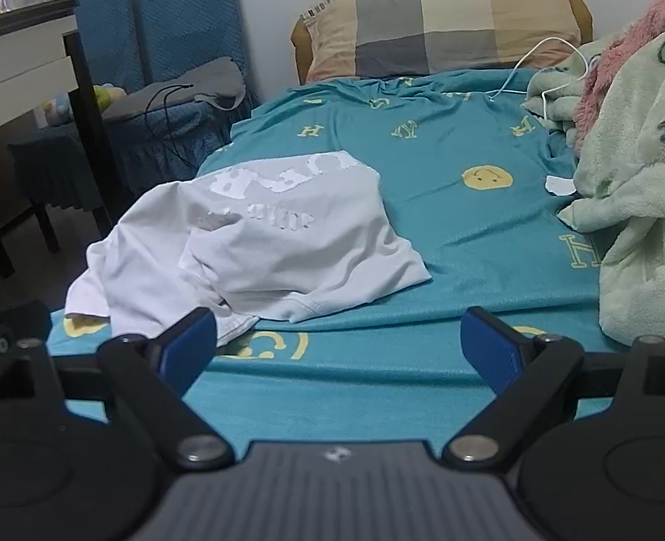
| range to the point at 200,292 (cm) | 38 |
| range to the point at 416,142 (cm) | 69 |
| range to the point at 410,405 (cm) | 31 |
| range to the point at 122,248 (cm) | 41 |
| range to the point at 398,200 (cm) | 54 |
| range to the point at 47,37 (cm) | 72 |
